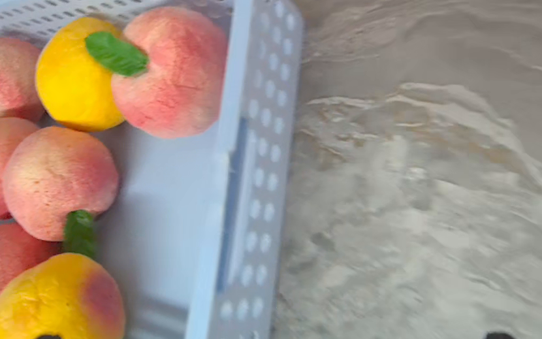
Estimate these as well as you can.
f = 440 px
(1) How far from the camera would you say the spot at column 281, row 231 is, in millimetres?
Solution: 259 millimetres
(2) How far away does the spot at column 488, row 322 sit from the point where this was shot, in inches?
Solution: 7.8 inches
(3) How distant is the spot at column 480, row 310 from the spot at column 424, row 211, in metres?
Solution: 0.046 metres
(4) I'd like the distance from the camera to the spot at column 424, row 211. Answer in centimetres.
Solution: 22.0 centimetres
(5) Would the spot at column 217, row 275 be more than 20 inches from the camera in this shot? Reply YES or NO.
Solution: NO
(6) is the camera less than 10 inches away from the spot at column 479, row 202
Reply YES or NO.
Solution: YES
